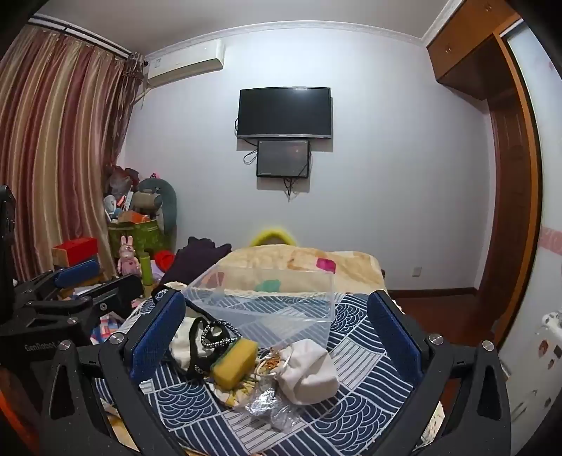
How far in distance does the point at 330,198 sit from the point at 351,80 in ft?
3.43

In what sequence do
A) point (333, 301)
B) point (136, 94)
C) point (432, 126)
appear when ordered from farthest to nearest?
point (136, 94) → point (432, 126) → point (333, 301)

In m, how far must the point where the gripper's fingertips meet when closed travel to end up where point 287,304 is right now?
0.33

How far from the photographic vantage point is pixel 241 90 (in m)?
1.49

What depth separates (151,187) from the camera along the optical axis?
5.643 ft

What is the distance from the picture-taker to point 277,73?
1.48 metres

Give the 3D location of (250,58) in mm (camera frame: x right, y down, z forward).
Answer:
(-214, -1565, 1470)

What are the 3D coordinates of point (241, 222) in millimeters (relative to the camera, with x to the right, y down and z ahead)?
(-279, -87, 1785)

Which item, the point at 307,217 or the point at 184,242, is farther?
the point at 184,242

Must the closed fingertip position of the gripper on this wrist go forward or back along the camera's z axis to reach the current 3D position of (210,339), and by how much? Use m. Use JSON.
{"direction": "forward", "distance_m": 0.138}

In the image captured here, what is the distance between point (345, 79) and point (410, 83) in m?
0.62

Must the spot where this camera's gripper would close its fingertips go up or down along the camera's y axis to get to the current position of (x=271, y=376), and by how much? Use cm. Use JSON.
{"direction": "down", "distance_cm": 12.2}

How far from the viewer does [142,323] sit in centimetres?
7.7

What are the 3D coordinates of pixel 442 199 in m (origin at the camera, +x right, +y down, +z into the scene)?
(1.446, -0.286, 1.456)

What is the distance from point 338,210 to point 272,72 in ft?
4.28

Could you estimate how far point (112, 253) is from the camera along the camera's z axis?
4.961ft

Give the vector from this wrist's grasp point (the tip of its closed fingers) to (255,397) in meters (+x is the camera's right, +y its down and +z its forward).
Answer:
(-0.022, 0.148, 0.063)

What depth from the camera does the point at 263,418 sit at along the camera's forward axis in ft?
0.57

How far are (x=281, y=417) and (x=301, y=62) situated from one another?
2085 millimetres

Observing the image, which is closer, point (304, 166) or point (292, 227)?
point (304, 166)

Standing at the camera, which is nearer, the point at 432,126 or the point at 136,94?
the point at 432,126

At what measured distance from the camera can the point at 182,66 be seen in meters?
1.44

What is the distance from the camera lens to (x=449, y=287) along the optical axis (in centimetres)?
158.9

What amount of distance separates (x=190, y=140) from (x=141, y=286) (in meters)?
1.91

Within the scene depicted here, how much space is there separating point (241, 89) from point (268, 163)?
0.70m

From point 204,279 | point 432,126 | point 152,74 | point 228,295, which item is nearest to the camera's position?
point 204,279

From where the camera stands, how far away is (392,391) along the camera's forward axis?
190 millimetres
